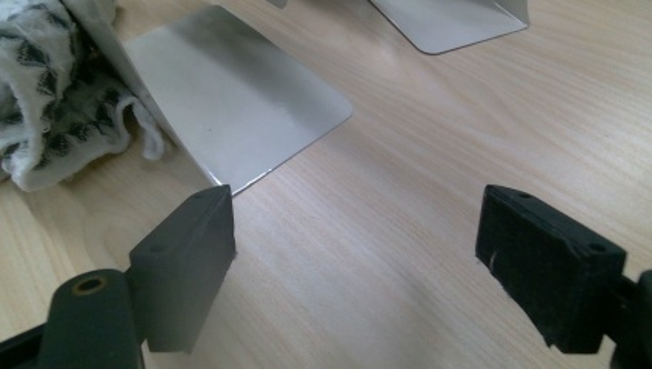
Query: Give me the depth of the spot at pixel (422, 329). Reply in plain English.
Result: From the viewpoint of this photo, the spot at pixel (422, 329) is 12.0 cm away.
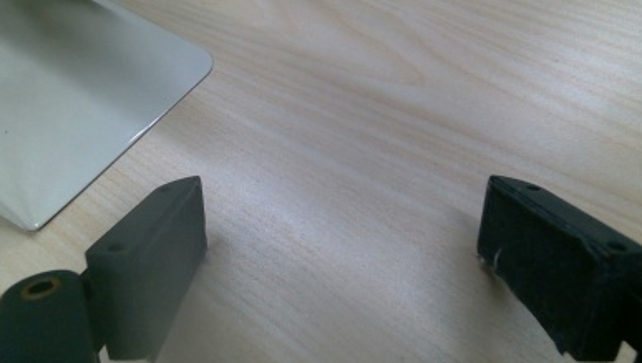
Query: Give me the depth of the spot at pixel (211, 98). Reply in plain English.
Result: From the viewpoint of this photo, the spot at pixel (211, 98) is 13.0 cm away.
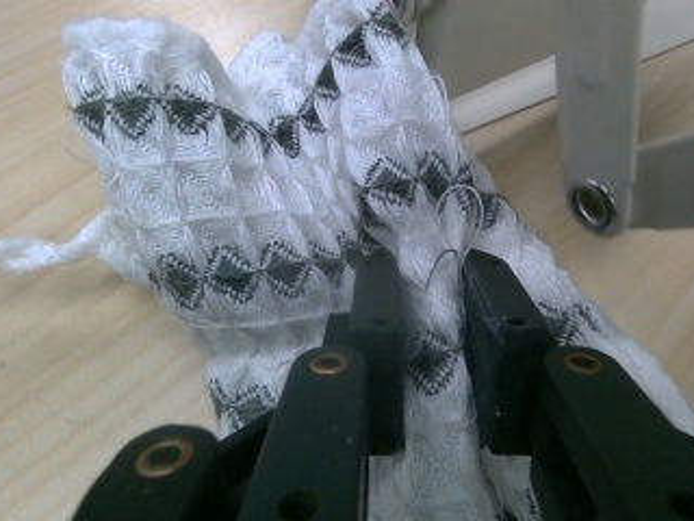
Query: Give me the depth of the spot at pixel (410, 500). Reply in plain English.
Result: From the viewpoint of this photo, the spot at pixel (410, 500) is 8.1 cm away.
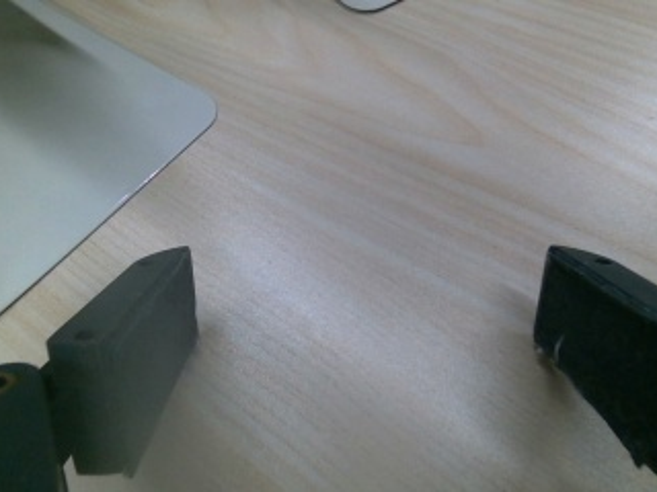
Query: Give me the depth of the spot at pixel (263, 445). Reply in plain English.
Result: From the viewpoint of this photo, the spot at pixel (263, 445) is 9.3 cm away.
